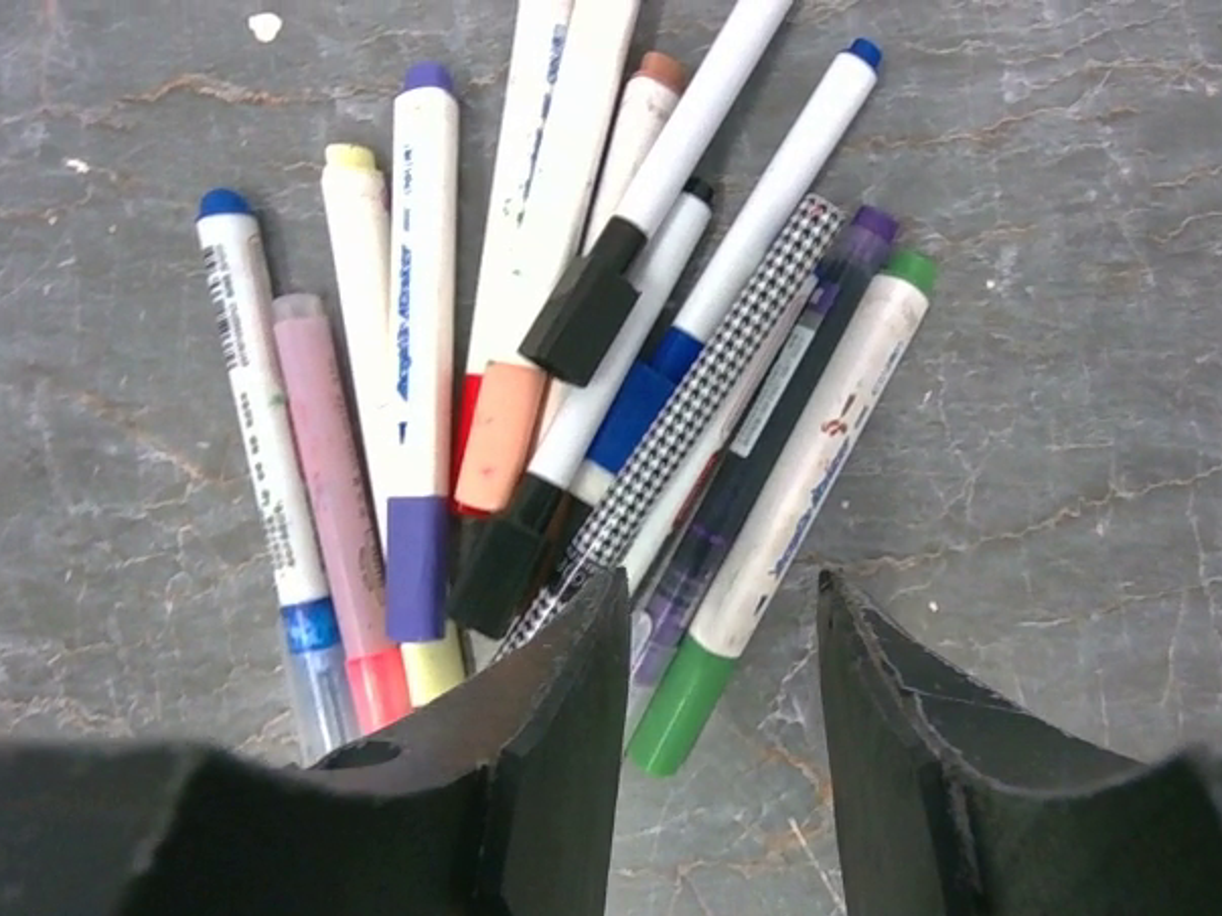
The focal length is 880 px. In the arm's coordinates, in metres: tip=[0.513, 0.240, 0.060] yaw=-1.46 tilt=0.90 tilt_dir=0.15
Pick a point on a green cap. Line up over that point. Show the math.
Green cap: at (698, 673)
Spot straight below the gripper: (735, 571)
Gap right in the image ~ -0.009 m
Gap up in the image ~ -0.022 m
Image right, in the arm's axes = (cos(yaw), sin(yaw)) = (cos(-1.46), sin(-1.46)) = (0.111, -0.994)
Image up, in the arm's axes = (-sin(yaw), cos(yaw)) = (0.994, 0.111)
Move = gap right * image right + gap up * image up = -0.009 * (0.111, -0.994) + (-0.022) * (0.994, 0.111) = (-0.023, 0.007) m
Goal = tip + move = (0.513, 0.240) + (-0.023, 0.007) = (0.490, 0.247) m
Distance to move = sqrt((-0.023)**2 + 0.007**2) = 0.024 m
Lined up before the move (within 0.02 m)? 0.024 >= 0.02, so no
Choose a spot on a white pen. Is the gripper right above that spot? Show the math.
White pen: at (424, 110)
Spot straight below the gripper: (735, 571)
Gap right in the image ~ -0.066 m
Gap up in the image ~ 0.097 m
Image right, in the arm's axes = (cos(yaw), sin(yaw)) = (cos(-1.46), sin(-1.46)) = (0.111, -0.994)
Image up, in the arm's axes = (-sin(yaw), cos(yaw)) = (0.994, 0.111)
Move = gap right * image right + gap up * image up = -0.066 * (0.111, -0.994) + 0.097 * (0.994, 0.111) = (0.089, 0.076) m
Goal = tip + move = (0.513, 0.240) + (0.089, 0.076) = (0.602, 0.316) m
Distance to move = sqrt(0.089**2 + 0.076**2) = 0.117 m
Lined up (within 0.02 m)? 0.117 >= 0.02, so no
